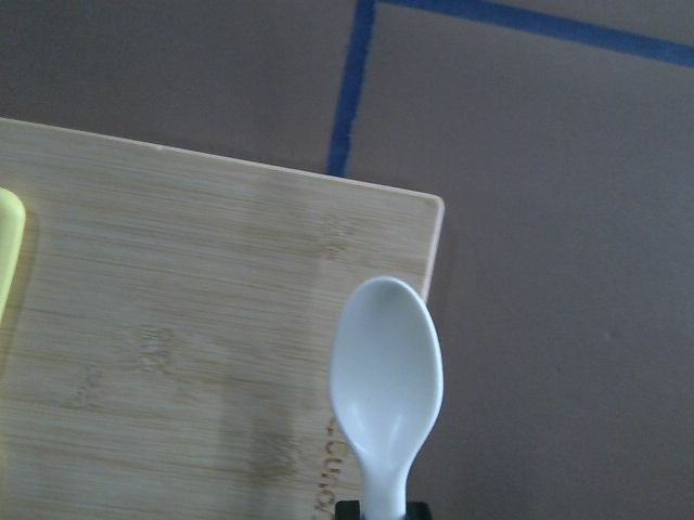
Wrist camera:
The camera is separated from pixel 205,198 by 20.8 centimetres.
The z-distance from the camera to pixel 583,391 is 23.6 centimetres.
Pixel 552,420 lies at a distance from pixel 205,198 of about 18.6 centimetres.
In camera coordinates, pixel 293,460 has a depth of 21.2 centimetres.
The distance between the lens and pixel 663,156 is 23.8 centimetres.
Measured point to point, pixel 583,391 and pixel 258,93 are 20.2 centimetres apart.
